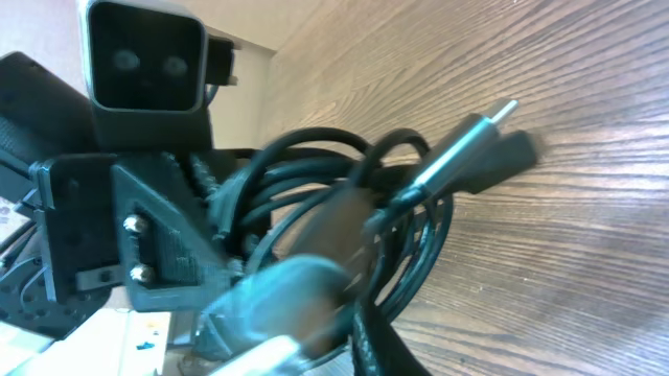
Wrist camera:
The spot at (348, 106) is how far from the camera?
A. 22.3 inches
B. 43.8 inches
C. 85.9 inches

A

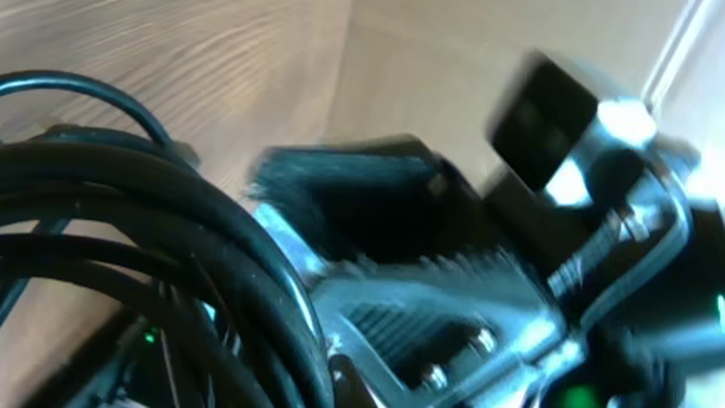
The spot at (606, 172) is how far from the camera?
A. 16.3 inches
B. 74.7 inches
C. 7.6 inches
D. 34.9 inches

C

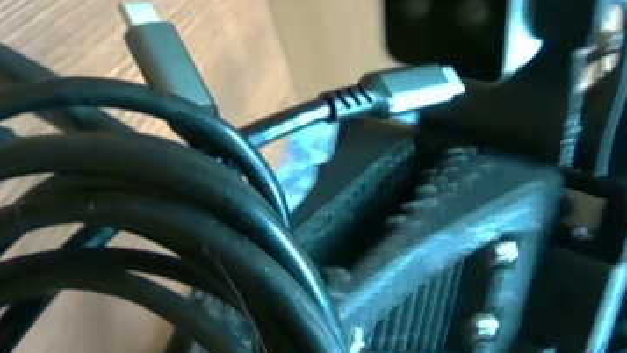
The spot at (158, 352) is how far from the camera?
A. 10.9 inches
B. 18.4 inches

B

